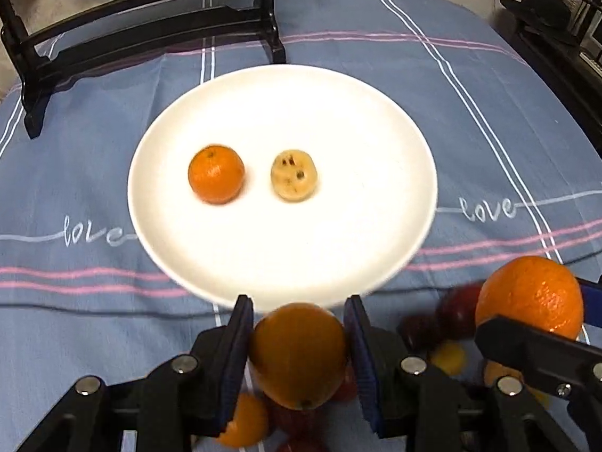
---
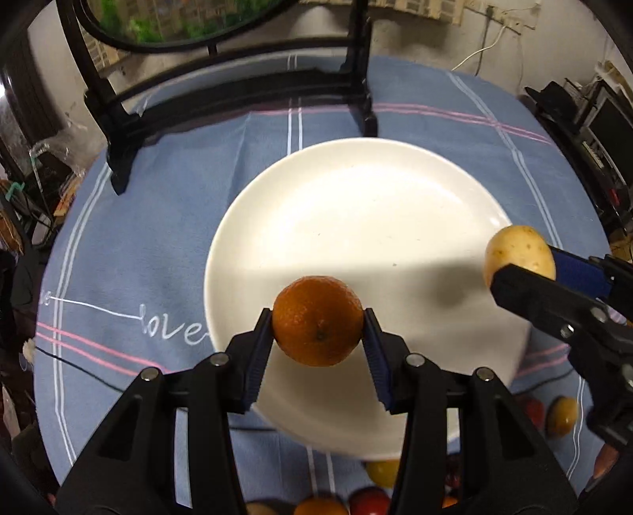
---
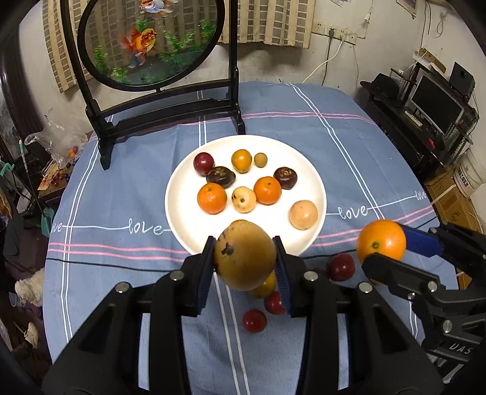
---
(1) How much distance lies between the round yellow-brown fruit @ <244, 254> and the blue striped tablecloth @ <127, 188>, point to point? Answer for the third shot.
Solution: about 32 cm
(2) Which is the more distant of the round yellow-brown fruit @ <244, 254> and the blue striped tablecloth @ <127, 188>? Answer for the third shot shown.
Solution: the blue striped tablecloth
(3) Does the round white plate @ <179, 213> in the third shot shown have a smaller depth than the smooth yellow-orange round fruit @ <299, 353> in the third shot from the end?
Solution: no
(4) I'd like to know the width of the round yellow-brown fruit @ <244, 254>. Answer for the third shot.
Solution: about 4 cm
